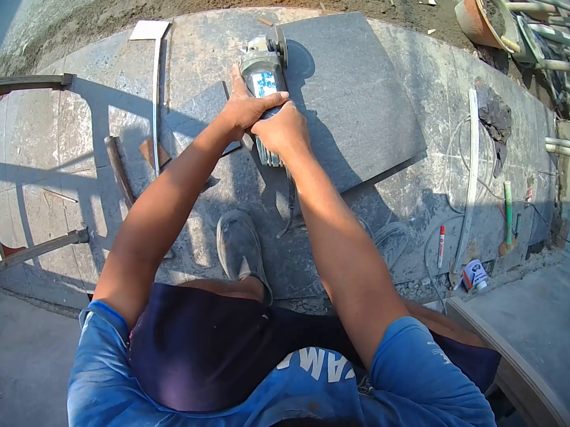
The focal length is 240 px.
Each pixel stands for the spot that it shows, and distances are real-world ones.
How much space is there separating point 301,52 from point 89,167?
0.61 m

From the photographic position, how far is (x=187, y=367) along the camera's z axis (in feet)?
0.48

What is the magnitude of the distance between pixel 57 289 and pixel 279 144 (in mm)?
936

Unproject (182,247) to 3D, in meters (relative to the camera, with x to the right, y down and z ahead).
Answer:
(-0.263, 0.088, 0.578)

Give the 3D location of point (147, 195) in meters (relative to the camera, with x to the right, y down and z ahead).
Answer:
(-0.181, -0.025, 0.283)

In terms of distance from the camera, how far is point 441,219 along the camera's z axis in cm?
65.7

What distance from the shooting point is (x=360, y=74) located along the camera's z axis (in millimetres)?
453

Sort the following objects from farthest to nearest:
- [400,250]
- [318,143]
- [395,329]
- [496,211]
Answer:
[496,211] → [400,250] → [318,143] → [395,329]

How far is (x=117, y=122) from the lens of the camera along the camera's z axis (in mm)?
481

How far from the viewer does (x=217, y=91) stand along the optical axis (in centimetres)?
49.4

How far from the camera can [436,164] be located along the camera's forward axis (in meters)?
0.61

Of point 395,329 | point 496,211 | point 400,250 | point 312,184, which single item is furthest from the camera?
point 496,211

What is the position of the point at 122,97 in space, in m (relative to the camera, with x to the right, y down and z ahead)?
(-0.415, -0.304, 0.464)

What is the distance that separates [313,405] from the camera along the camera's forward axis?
17.6cm

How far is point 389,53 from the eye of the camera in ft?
1.72

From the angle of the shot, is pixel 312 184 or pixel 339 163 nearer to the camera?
pixel 312 184

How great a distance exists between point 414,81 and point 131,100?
0.78 meters

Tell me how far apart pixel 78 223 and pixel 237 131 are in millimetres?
581

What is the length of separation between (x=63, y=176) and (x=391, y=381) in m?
0.87

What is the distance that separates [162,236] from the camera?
0.29 m

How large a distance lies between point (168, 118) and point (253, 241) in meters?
0.36

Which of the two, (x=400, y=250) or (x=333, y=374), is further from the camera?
(x=400, y=250)
